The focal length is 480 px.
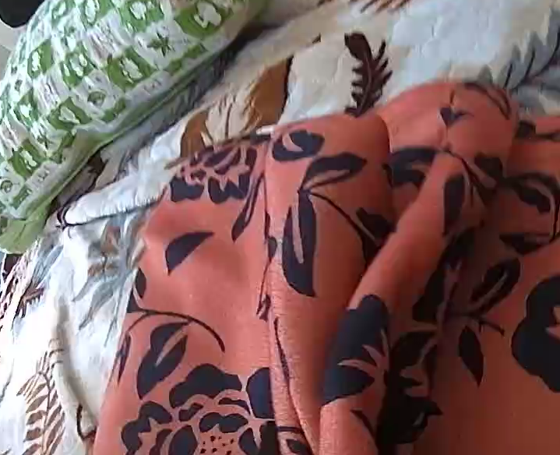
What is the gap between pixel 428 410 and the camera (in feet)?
0.380

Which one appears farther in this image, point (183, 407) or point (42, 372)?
point (42, 372)

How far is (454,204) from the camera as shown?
12.5cm

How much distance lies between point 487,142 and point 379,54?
0.171 m

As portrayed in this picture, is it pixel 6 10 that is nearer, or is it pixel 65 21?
pixel 65 21

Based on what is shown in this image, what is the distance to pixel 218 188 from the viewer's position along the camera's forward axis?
0.191 meters

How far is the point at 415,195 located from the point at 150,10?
1.131 ft

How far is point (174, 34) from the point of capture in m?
0.392

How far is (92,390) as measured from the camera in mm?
319

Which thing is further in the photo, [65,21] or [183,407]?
[65,21]

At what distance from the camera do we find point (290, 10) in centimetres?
43.5

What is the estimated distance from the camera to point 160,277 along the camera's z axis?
176 millimetres

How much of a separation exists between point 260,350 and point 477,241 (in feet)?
0.251

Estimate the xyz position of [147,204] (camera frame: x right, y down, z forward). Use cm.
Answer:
(-11.8, -2.3, 41.7)

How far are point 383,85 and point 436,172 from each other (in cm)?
16.0

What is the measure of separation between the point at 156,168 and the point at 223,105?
8.2 centimetres

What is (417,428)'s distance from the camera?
0.349 feet

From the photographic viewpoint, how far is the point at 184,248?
178mm

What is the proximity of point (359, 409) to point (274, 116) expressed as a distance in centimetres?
27.7

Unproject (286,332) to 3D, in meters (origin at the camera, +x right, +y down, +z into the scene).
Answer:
(0.001, 0.024, 0.110)

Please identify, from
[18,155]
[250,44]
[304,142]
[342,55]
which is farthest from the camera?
[18,155]

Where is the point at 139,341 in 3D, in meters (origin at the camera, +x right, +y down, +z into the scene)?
(-0.051, 0.039, 0.163)

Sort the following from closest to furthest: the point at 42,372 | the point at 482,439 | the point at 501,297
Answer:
the point at 482,439 < the point at 501,297 < the point at 42,372
